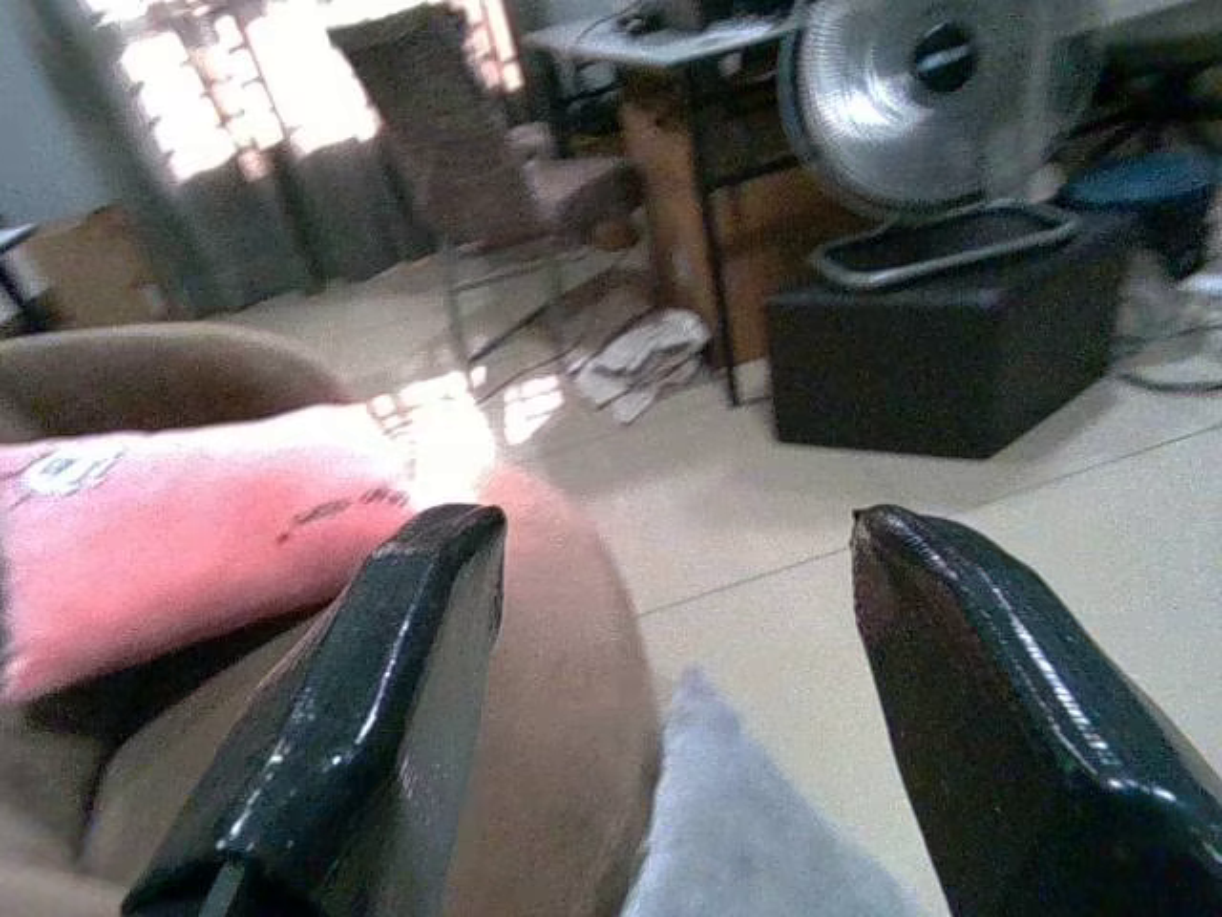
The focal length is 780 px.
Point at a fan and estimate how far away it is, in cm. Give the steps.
Position in the image: (927, 106)
Endpoints: (793, 144), (1051, 144)
Span in the image = 1051 - 793 = 258 px
True span: about 37.7 cm
Depth = focal length * true span / span in the image = 780 * 37.7 / 258 = 114.0 cm
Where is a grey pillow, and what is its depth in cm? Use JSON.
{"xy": [736, 845], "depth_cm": 56.1}
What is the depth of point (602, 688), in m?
0.643
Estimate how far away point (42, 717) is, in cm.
63.5
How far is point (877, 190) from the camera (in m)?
1.194
